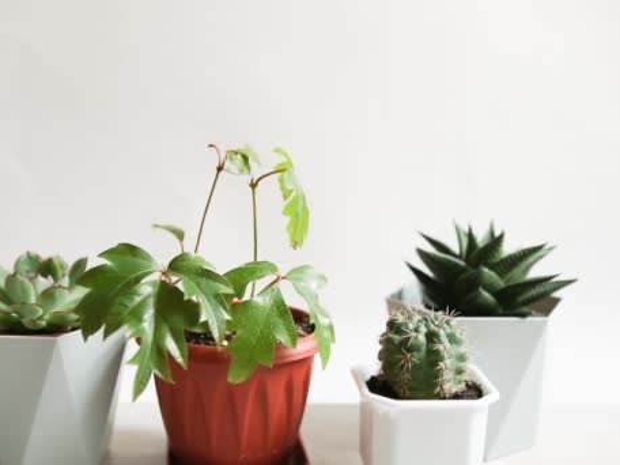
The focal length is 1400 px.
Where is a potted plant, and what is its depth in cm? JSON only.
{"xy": [495, 322], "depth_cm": 92.6}
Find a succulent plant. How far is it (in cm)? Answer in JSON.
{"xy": [484, 276], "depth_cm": 94.7}
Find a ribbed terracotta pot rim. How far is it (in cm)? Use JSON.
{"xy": [279, 355], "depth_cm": 85.0}
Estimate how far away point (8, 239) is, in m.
1.258
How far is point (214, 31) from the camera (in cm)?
126.8
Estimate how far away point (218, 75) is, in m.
1.271
